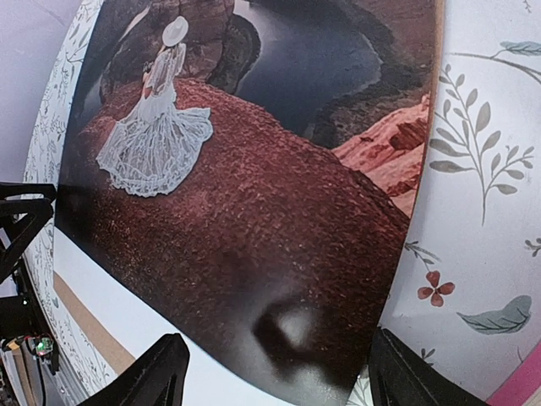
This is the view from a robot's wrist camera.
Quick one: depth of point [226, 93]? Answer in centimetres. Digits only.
12.9

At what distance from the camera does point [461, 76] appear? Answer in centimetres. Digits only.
8.1

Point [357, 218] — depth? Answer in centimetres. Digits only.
9.8

